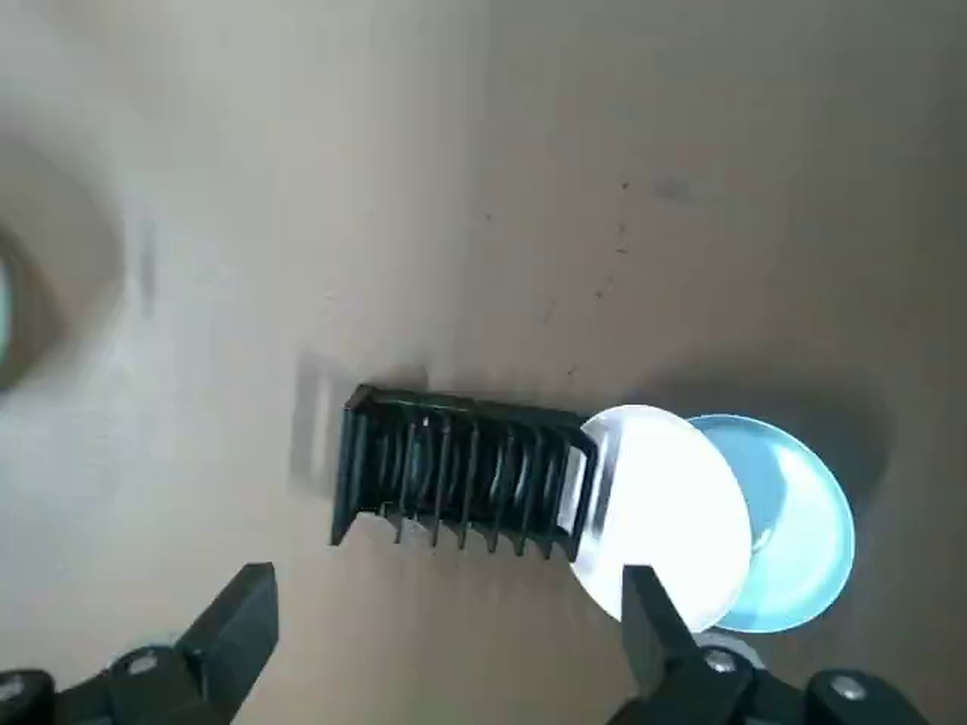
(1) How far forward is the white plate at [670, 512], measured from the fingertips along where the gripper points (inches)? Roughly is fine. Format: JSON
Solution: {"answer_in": 12}
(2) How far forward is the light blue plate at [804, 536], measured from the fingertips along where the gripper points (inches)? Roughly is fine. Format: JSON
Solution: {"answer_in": 13}
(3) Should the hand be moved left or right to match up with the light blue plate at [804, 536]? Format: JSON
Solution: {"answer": "right"}
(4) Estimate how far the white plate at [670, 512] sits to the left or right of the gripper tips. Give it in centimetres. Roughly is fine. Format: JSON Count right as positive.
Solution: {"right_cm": 16}
